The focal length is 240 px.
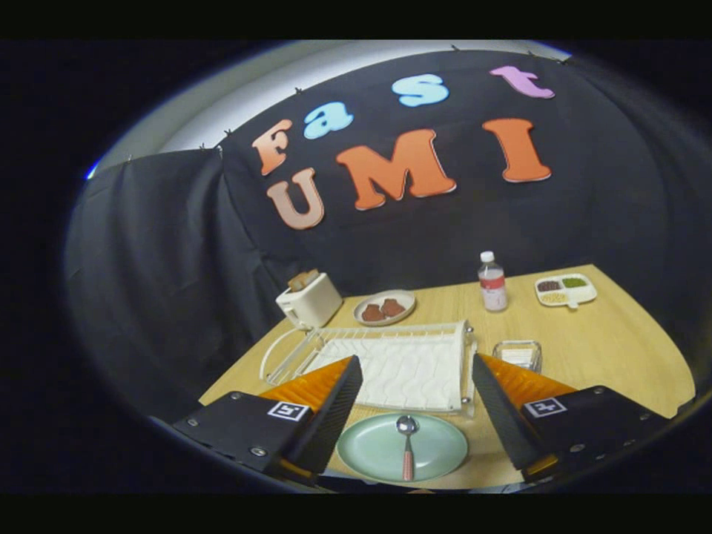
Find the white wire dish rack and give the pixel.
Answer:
[387,363]

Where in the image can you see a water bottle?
[492, 282]

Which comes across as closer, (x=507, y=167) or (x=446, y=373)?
(x=446, y=373)

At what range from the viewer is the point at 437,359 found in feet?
1.450

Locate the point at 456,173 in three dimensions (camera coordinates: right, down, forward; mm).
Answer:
(282, -326, 627)

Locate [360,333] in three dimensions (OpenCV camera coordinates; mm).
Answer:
(6, 215, 668)

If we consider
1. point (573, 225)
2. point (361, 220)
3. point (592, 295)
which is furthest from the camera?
point (361, 220)

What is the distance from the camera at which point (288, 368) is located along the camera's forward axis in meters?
0.593

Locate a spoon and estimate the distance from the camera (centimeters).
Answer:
(407, 445), 26.6 centimeters

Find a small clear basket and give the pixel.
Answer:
(518, 354)

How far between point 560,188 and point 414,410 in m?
0.766

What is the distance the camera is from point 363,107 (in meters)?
0.658

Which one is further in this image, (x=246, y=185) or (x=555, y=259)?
(x=246, y=185)

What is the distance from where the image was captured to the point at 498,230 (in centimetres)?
63.5

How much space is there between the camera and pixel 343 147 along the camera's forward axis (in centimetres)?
75.1

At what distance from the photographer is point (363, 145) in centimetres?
71.7

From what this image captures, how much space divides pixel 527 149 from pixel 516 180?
124 mm

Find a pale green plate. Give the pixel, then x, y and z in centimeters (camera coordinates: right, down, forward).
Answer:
[438,449], at (10.0, 30.4, 24.1)

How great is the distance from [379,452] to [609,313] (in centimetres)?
56.7

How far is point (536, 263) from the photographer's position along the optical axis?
1.996 feet

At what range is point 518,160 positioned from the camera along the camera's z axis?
527 mm

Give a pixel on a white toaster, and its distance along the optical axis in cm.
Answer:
[309, 299], 75.6 cm

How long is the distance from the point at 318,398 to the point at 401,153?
0.766 m
